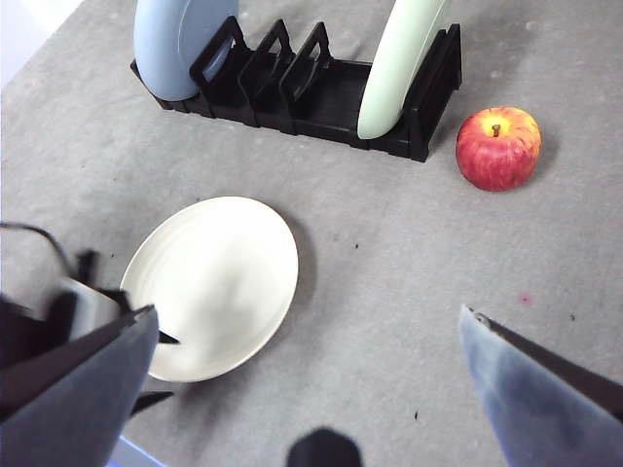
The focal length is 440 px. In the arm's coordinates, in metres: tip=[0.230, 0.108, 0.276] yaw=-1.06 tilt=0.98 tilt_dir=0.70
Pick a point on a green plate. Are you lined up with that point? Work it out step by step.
Green plate: pixel (399, 63)
Going straight down, the gripper lands at: (403, 444)
Error right in the image ≈ 0.036 m
Error up in the image ≈ 0.249 m
Image right, in the arm's axes = (cos(yaw), sin(yaw)) = (cos(-1.06), sin(-1.06)) = (0.489, -0.872)
Image up, in the arm's axes = (-sin(yaw), cos(yaw)) = (0.872, 0.489)
Move = error right × image right + error up × image up = 0.036 × (0.489, -0.872) + 0.249 × (0.872, 0.489) = (0.235, 0.090) m
Target = tip + move = (0.230, 0.108) + (0.235, 0.090) = (0.465, 0.198) m
Length of the move = √(0.235² + 0.090²) = 0.252 m
Lined up (within 0.02 m)? 0.252 ≥ 0.02, so no
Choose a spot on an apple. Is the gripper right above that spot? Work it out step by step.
Apple: pixel (498, 148)
Going straight down, the gripper lands at: (403, 444)
Error right in the image ≈ 0.109 m
Error up in the image ≈ 0.216 m
Image right, in the arm's axes = (cos(yaw), sin(yaw)) = (cos(-1.06), sin(-1.06)) = (0.489, -0.872)
Image up, in the arm's axes = (-sin(yaw), cos(yaw)) = (0.872, 0.489)
Move = error right × image right + error up × image up = 0.109 × (0.489, -0.872) + 0.216 × (0.872, 0.489) = (0.242, 0.011) m
Target = tip + move = (0.230, 0.108) + (0.242, 0.011) = (0.472, 0.119) m
Length of the move = √(0.242² + 0.011²) = 0.242 m
Lined up (within 0.02 m)? 0.242 ≥ 0.02, so no
